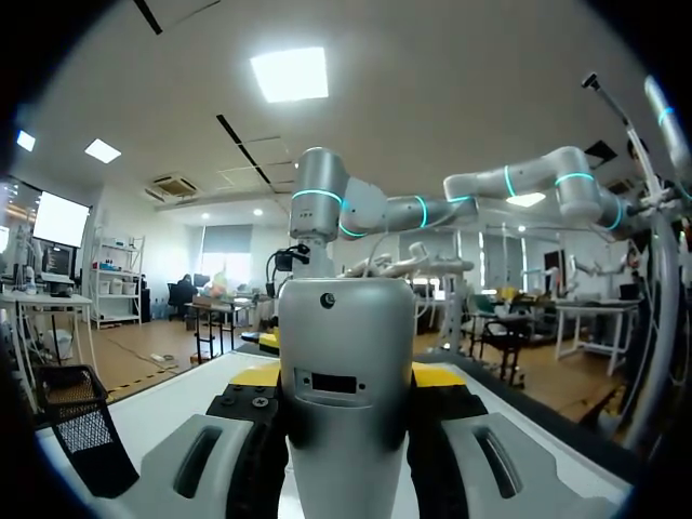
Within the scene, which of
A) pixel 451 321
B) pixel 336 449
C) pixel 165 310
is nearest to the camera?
pixel 336 449

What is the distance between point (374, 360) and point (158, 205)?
224.65 inches

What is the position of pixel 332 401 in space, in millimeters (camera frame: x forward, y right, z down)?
(72, -7, 48)

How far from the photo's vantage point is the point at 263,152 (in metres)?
2.541

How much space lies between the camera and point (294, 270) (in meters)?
0.386

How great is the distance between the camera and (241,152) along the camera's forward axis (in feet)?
8.088

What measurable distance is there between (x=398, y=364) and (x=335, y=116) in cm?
246.4

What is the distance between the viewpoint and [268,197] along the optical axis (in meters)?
3.824

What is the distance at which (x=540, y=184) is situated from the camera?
416 mm

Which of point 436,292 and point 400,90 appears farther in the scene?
point 436,292

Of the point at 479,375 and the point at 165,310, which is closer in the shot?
the point at 479,375

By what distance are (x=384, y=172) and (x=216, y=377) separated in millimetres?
3296

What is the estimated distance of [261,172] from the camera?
3048 mm

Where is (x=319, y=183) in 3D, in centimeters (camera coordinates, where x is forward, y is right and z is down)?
(40.7, -6.0, -15.8)

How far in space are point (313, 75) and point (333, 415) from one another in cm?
205.8

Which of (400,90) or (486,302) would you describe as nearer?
(400,90)

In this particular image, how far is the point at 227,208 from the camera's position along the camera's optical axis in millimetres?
4060

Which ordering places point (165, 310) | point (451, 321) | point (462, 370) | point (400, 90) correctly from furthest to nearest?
point (165, 310) > point (451, 321) > point (400, 90) > point (462, 370)

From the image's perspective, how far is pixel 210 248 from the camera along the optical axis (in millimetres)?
4663

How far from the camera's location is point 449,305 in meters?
2.076

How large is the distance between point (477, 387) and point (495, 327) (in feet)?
8.276

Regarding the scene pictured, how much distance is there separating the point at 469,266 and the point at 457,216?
1435 mm

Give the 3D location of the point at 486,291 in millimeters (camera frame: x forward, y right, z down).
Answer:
(4508, 3030, 536)
